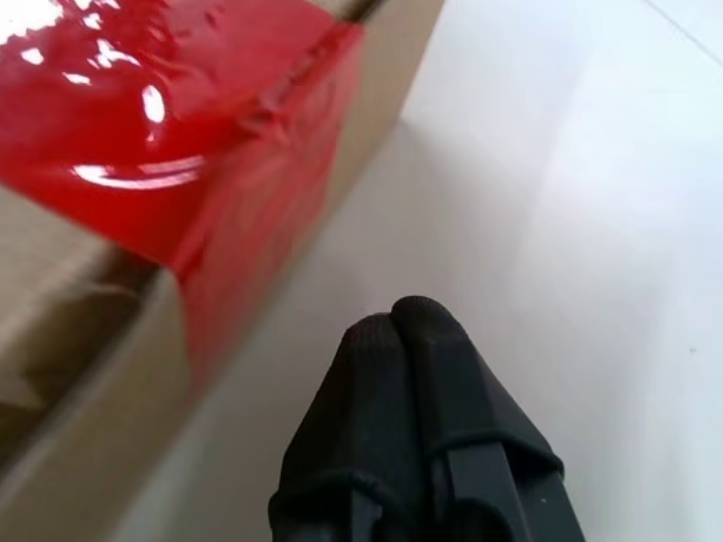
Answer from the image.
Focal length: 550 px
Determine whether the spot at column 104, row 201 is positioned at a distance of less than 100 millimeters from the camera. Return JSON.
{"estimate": true}
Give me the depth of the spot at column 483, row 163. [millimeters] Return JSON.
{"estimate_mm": 154}
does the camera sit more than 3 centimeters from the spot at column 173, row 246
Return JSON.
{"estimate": true}
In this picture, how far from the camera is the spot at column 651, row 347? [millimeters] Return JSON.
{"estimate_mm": 132}
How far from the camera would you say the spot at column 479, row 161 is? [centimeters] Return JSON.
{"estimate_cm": 15.4}
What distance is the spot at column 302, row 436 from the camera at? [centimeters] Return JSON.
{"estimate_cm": 6.5}
